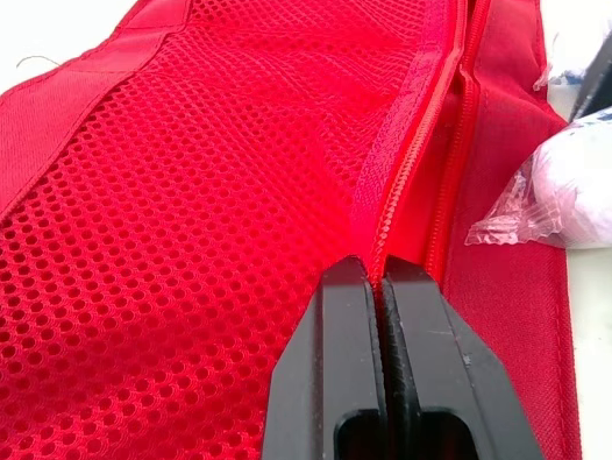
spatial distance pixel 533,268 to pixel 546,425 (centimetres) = 3.9
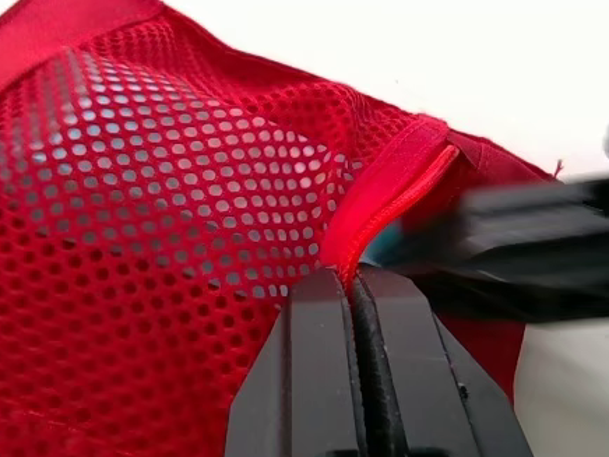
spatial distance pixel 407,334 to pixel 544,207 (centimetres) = 5.9
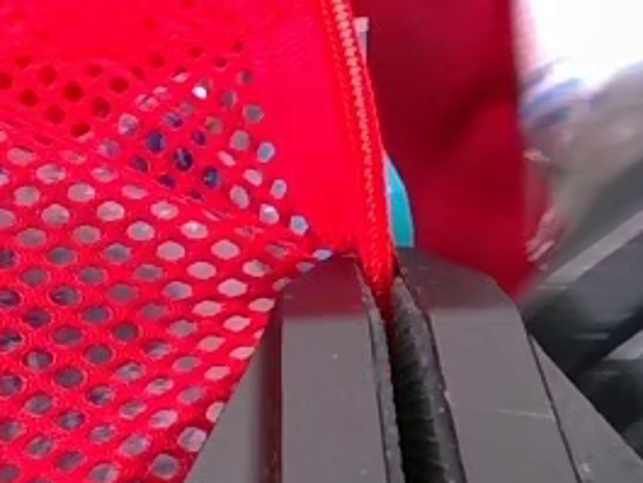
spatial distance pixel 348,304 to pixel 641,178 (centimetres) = 4.9
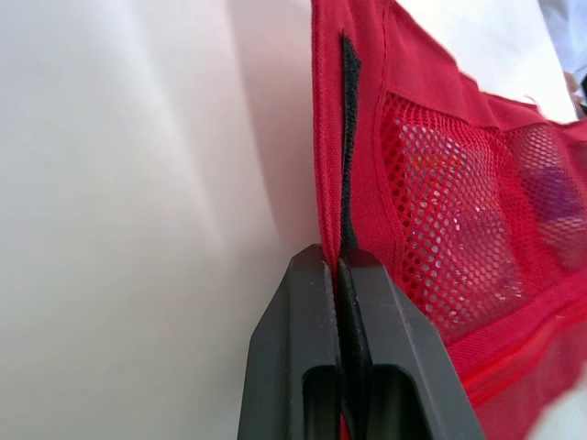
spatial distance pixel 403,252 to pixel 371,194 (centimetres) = 2.1
